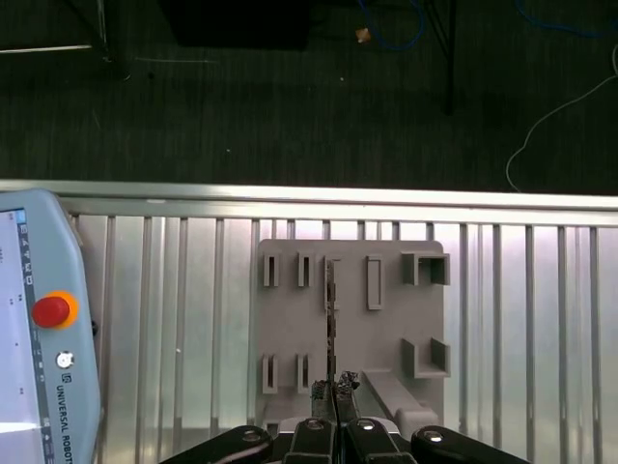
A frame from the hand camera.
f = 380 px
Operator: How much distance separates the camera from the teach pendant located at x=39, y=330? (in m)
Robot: 0.372 metres
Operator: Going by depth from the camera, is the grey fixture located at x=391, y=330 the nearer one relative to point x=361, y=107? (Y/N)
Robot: Y
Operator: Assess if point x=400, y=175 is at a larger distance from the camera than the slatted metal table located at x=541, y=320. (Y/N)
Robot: Y
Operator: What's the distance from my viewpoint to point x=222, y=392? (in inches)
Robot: 16.4 inches
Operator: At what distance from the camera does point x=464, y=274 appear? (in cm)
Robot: 43.8 centimetres
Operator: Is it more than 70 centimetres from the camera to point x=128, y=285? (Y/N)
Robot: N
